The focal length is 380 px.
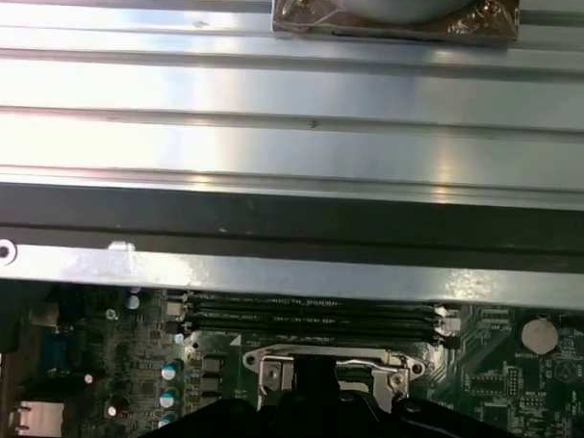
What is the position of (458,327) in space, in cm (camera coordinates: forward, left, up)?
(19.8, -8.7, -5.7)

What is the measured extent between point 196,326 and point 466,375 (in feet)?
0.51

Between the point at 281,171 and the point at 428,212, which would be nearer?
the point at 428,212

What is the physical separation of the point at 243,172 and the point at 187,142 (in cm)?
4.3

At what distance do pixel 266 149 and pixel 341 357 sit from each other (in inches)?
5.43

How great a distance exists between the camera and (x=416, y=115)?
253mm

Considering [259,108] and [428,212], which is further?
[259,108]

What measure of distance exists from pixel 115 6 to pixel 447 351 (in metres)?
0.31

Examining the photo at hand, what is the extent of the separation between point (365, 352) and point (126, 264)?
171 millimetres

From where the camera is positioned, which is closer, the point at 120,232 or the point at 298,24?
the point at 120,232

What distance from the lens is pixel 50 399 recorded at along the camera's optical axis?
0.19m

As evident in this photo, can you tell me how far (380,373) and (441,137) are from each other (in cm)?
15.5

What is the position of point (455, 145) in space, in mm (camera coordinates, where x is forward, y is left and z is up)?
(253, -108, 48)

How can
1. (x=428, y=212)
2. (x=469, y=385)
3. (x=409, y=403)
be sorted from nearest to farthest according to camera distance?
1. (x=428, y=212)
2. (x=409, y=403)
3. (x=469, y=385)

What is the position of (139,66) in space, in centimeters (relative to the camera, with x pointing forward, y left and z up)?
(25.4, 10.2, 10.2)

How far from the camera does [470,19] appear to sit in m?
0.24

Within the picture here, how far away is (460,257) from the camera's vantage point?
71mm

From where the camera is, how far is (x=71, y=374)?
0.21m

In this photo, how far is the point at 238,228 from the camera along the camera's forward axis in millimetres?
71

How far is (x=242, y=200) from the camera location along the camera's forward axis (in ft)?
0.23

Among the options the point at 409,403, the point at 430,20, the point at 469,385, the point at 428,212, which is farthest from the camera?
the point at 430,20

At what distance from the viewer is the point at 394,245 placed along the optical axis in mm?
71

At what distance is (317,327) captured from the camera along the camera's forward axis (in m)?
0.21
